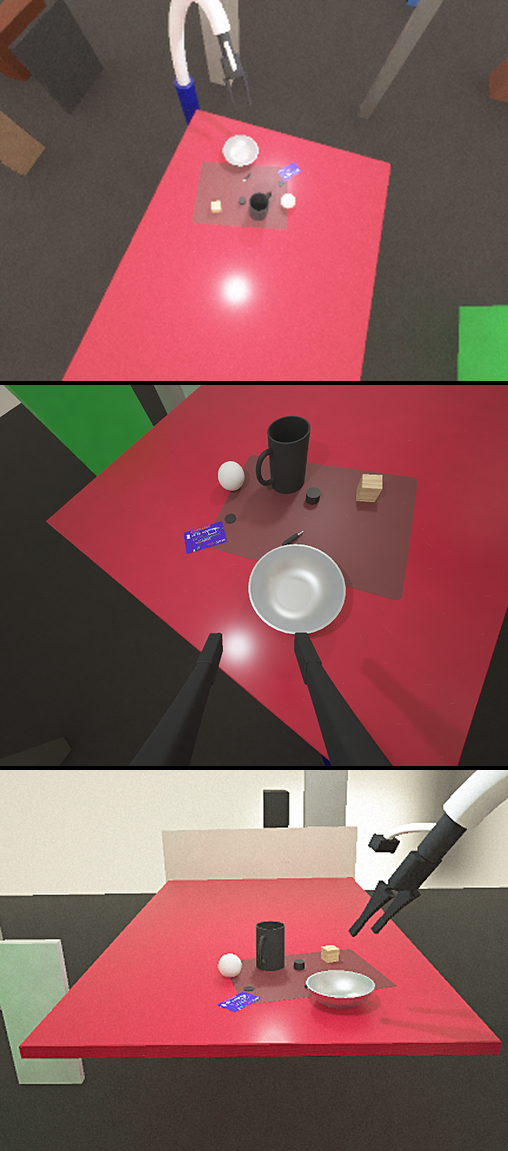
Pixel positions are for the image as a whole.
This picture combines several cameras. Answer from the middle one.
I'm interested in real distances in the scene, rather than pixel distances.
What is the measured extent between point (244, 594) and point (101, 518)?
40.7 centimetres

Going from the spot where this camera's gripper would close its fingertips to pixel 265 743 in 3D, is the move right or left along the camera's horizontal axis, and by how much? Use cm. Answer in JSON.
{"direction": "right", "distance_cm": 5.0}

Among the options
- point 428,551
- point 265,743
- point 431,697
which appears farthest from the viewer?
point 265,743

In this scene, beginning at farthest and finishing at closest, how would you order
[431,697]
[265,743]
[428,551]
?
1. [265,743]
2. [428,551]
3. [431,697]

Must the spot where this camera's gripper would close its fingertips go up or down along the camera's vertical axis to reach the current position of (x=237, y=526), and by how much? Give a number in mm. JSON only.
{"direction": "up", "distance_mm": 147}

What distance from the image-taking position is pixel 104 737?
1013 millimetres

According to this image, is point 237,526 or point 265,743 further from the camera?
point 265,743

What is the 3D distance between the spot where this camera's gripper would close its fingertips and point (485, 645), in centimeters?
34.8

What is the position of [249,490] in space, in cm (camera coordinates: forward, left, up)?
(44.4, 1.2, 19.0)

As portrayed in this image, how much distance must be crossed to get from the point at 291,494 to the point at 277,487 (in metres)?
0.034

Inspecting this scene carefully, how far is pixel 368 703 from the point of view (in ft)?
0.878

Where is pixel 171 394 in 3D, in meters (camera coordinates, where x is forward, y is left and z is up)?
(1.594, 0.659, 1.451)

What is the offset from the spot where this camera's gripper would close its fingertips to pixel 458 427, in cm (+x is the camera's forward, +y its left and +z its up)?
(29.1, -44.0, 36.5)

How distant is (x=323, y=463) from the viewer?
44.4 centimetres

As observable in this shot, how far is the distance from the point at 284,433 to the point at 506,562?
1.398ft

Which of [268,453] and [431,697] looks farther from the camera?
[268,453]

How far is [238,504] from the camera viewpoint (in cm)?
43.3

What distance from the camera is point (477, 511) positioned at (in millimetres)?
350

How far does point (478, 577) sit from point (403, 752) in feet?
0.917

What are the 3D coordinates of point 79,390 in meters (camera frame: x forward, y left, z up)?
(1.002, 0.876, 0.930)

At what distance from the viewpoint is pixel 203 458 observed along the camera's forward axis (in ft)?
1.666

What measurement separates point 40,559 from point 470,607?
235.0 centimetres

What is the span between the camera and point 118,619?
1.256 meters

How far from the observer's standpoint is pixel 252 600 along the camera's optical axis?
0.299 m

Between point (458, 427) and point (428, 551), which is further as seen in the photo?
point (458, 427)

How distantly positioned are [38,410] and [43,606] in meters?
1.166

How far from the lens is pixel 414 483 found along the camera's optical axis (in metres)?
0.390
